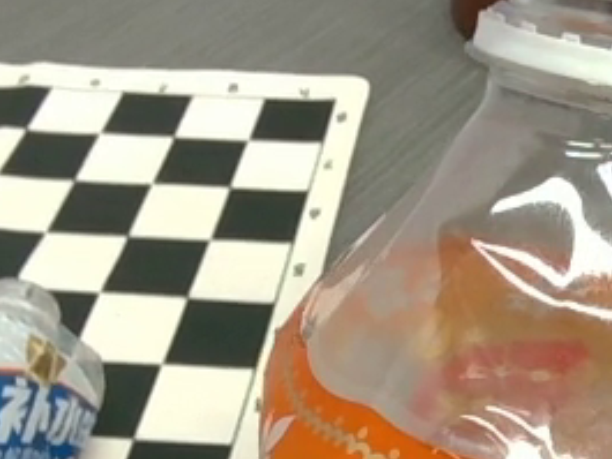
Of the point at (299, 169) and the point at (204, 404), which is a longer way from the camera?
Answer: point at (299, 169)
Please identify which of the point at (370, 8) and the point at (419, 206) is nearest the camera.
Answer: point at (419, 206)
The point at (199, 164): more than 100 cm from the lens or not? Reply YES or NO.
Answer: NO
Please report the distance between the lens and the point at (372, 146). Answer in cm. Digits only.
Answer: 50.7
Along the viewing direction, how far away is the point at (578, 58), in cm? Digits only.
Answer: 10.1
